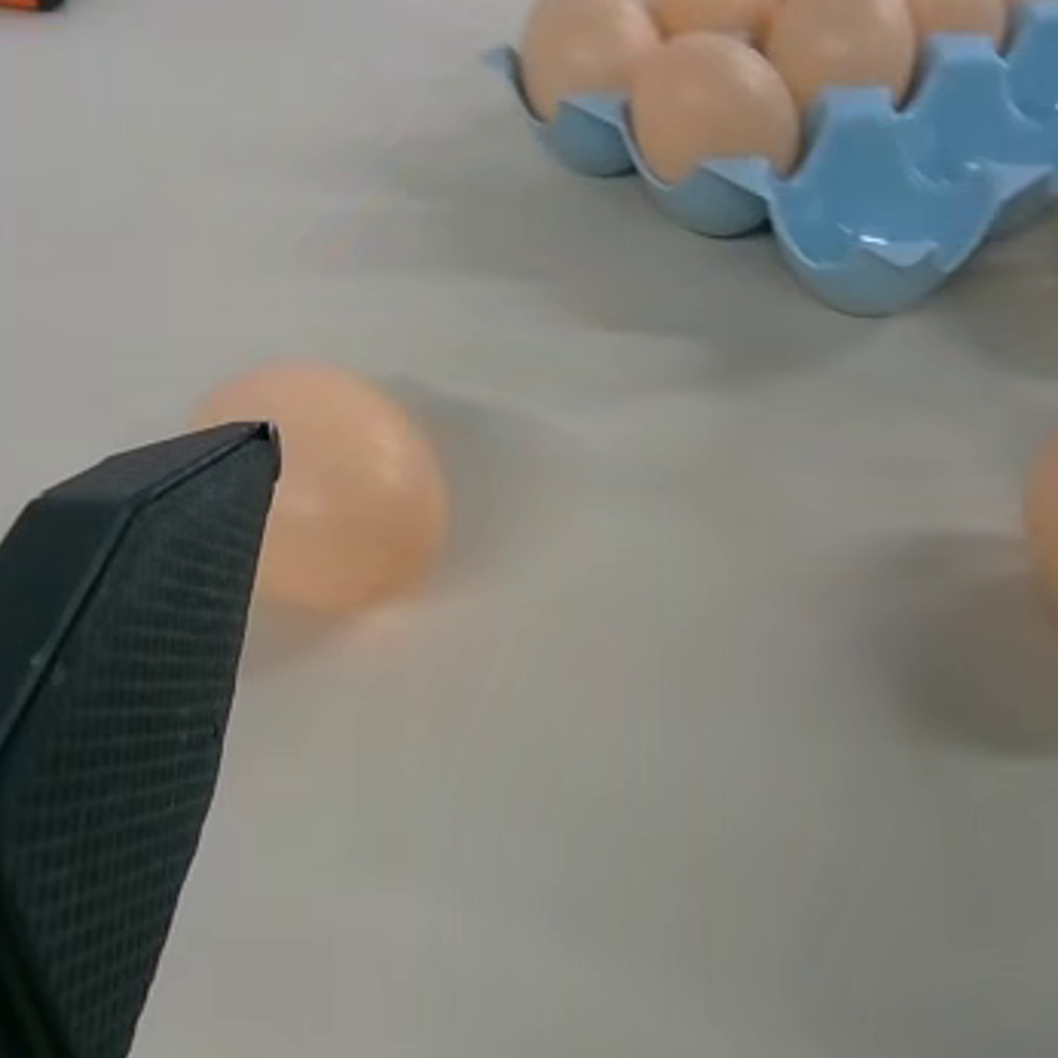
Question: Tell me if the smooth tan oval egg at (707, 99) would slide into a 5 centimetres opening without touching the sides.
Answer: yes

